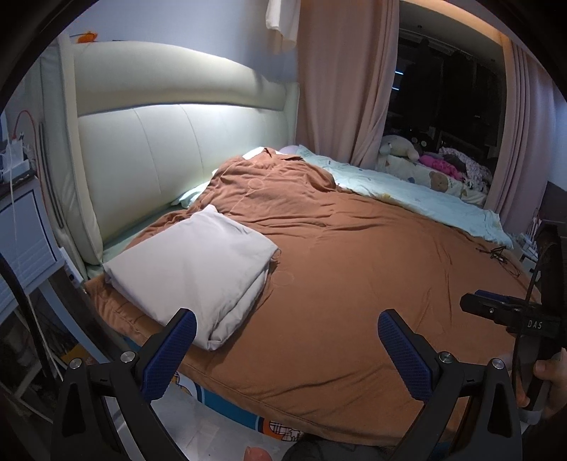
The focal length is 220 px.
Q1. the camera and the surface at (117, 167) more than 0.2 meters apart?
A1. Yep

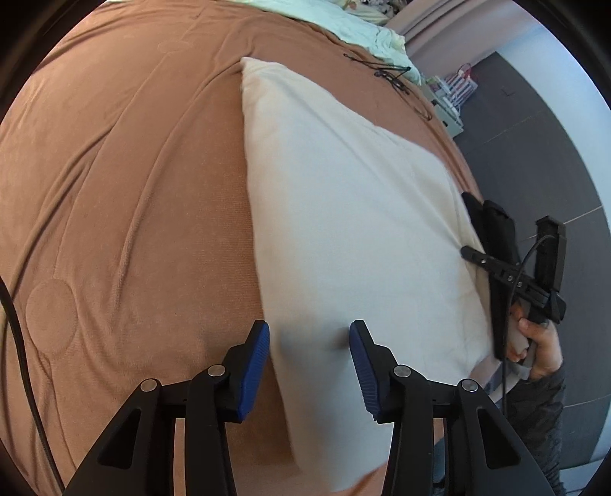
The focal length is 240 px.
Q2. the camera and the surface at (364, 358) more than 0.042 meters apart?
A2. Yep

